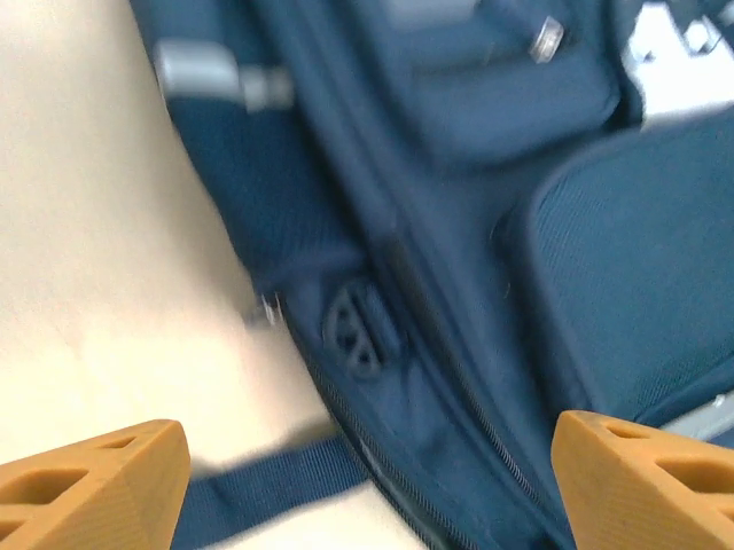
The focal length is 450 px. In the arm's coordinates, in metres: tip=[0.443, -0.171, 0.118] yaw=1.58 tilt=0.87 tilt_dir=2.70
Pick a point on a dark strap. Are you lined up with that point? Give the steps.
Dark strap: at (265, 487)
Where the gripper would land if it went straight down: (257, 424)
Gap right in the image: about 0.005 m
Gap up in the image: about -0.023 m
Image right, in the arm's axes = (cos(yaw), sin(yaw)) = (cos(1.58), sin(1.58)) = (-0.009, 1.000)
Image up, in the arm's axes = (-sin(yaw), cos(yaw)) = (-1.000, -0.009)
Move = gap right * image right + gap up * image up = 0.005 * (-0.009, 1.000) + (-0.023) * (-1.000, -0.009) = (0.023, 0.005) m
Target = tip + move = (0.443, -0.171) + (0.023, 0.005) = (0.466, -0.166) m
Length of the move = sqrt(0.023^2 + 0.005^2) = 0.024 m
Lined up (within 0.02 m)? 0.024 >= 0.02, so no
